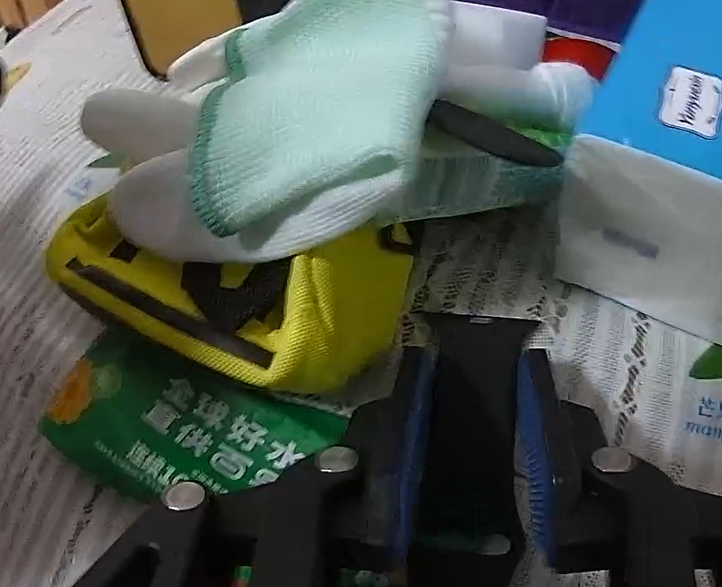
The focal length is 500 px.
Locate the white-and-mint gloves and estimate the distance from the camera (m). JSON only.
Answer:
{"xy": [318, 106], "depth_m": 0.102}

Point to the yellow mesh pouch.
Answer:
(269, 310)

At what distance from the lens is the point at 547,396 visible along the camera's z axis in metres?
0.094

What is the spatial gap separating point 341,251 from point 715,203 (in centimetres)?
8.5

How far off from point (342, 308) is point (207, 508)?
0.187ft

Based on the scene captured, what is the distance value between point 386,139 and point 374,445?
0.056 meters

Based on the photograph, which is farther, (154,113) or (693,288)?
(154,113)

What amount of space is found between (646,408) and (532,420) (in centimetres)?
4.5

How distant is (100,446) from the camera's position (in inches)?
4.95

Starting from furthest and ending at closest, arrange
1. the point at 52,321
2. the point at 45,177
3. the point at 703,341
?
the point at 45,177, the point at 52,321, the point at 703,341

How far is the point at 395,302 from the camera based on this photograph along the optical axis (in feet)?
0.425

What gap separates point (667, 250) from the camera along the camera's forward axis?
105 millimetres

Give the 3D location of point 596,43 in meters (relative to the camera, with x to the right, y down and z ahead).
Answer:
(0.113, -0.125, 0.207)

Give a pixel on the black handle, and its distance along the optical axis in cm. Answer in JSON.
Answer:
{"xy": [473, 415], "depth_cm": 11.8}

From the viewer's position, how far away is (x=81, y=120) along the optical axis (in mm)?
135

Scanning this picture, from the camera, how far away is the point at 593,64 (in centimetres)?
19.5

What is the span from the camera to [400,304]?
0.132 meters

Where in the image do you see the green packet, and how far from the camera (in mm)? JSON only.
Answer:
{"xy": [172, 433], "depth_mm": 127}

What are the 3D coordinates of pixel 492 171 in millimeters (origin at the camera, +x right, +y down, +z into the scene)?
(31, -29, 113)

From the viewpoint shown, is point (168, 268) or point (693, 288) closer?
point (693, 288)

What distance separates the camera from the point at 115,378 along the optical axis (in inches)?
5.44
